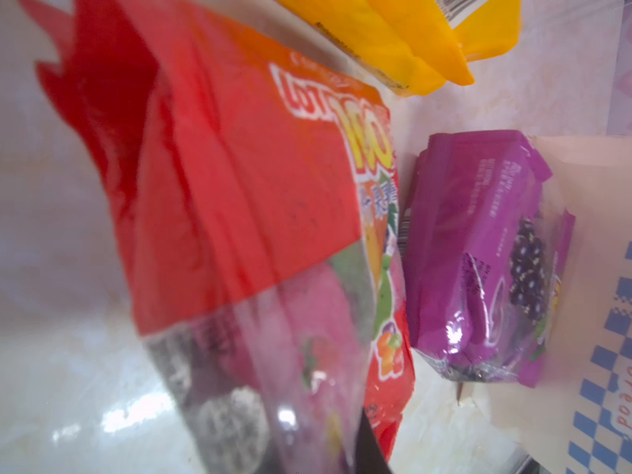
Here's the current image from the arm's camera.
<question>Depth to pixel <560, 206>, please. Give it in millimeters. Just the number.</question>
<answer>191</answer>
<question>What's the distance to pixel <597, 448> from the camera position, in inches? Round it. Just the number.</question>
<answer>7</answer>
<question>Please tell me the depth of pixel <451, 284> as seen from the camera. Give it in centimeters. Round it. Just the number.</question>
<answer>14</answer>
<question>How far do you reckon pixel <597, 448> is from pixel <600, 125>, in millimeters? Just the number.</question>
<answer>494</answer>
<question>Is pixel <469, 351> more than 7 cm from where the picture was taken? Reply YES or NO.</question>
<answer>YES</answer>
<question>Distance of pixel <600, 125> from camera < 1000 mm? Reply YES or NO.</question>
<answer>YES</answer>
